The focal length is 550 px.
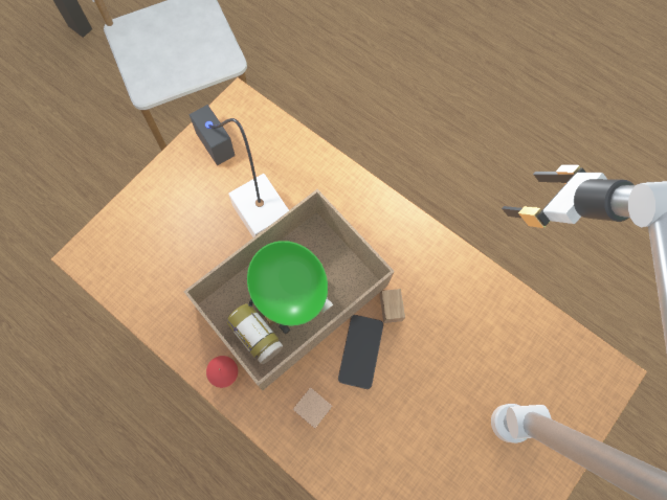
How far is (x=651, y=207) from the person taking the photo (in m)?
0.77

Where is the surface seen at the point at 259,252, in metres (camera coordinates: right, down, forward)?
(-0.161, 0.006, 1.172)

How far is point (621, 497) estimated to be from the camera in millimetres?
1990

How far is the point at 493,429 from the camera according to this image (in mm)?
1205

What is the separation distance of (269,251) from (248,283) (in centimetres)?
8.6

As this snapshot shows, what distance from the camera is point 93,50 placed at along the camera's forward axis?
2538 mm

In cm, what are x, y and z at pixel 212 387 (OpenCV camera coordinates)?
(-27.5, 31.1, 121.8)

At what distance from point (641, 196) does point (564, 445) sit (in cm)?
41.8

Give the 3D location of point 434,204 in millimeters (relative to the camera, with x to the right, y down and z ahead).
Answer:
(423, -191, 2340)

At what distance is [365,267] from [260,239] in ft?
0.88

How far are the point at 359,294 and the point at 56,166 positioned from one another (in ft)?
5.59

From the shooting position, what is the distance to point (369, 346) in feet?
4.12

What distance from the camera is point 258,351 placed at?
46.66 inches

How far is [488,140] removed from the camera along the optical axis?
2.45 metres

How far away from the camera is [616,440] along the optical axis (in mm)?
2053

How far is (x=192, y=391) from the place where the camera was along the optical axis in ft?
6.70

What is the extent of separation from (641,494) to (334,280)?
0.75 metres
